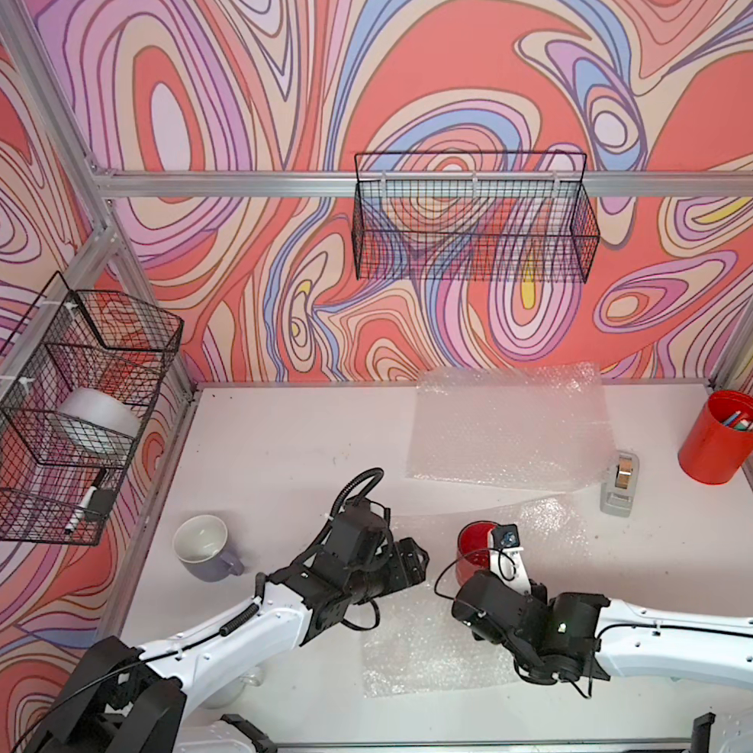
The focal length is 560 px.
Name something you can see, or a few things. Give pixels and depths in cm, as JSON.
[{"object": "lavender ceramic mug", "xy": [201, 543], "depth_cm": 97.9}, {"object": "red pen holder cup", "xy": [719, 446], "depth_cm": 98.8}]
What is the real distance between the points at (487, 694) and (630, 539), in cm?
37.6
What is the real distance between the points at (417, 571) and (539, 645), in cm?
22.6
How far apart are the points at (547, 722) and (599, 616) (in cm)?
34.9
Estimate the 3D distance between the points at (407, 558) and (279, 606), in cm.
24.7
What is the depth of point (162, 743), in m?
0.423
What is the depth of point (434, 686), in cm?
82.5
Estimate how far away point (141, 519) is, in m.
1.069
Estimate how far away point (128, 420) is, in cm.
74.7
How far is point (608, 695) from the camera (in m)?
0.819
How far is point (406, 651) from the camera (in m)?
0.861
